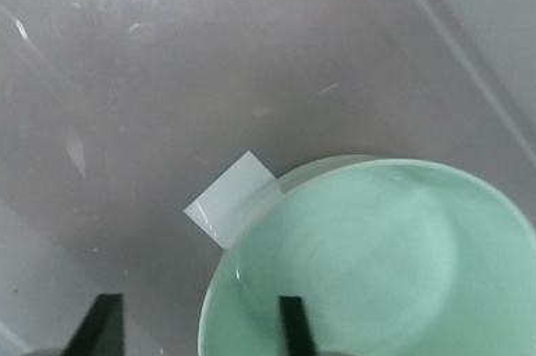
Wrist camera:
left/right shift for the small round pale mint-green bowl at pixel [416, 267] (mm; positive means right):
86
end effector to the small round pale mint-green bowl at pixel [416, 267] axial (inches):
2
